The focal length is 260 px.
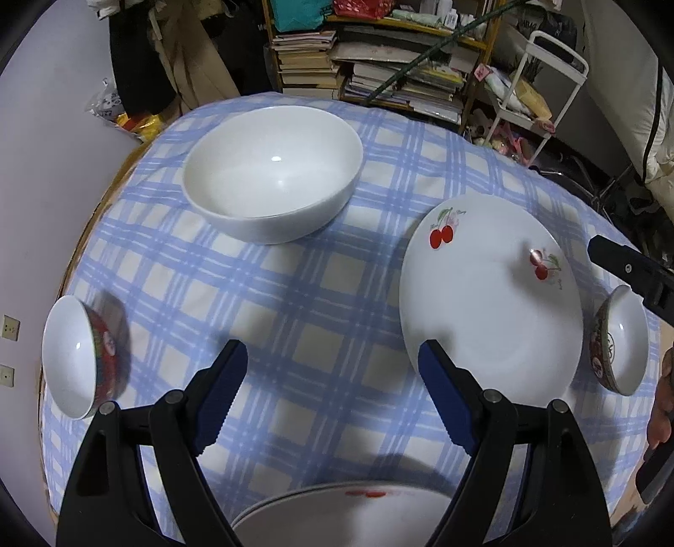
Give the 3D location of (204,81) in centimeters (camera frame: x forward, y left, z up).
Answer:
(63.2, 44.4, 66.4)

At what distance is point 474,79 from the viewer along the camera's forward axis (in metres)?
0.558

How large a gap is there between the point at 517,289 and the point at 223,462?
0.282m

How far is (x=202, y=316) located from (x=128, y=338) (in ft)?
0.292

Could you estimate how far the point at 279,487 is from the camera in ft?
0.462

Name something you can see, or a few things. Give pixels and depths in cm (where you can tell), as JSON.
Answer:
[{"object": "blue-and-cream checked cloth", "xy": [319, 294], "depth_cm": 19.0}, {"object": "small red-sided bowl", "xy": [80, 358]}, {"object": "cherry plate", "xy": [488, 294], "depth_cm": 18.7}, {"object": "large white bowl", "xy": [274, 172], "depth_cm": 22.3}]

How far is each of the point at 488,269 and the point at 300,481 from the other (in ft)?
0.739

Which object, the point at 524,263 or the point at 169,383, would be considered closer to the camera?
the point at 169,383

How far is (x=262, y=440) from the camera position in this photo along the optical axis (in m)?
0.154

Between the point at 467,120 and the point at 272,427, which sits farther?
the point at 467,120

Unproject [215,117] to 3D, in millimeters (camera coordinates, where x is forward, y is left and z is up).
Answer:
(288, 164, 218)

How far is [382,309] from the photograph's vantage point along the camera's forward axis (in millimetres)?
181

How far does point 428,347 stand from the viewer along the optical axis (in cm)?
9.9

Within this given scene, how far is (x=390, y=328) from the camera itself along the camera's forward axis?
0.576 feet

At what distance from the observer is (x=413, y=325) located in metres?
0.155

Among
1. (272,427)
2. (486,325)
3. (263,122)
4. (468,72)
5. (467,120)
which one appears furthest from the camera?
(467,120)

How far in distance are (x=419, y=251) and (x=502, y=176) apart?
171 millimetres

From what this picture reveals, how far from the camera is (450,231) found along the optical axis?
193 mm
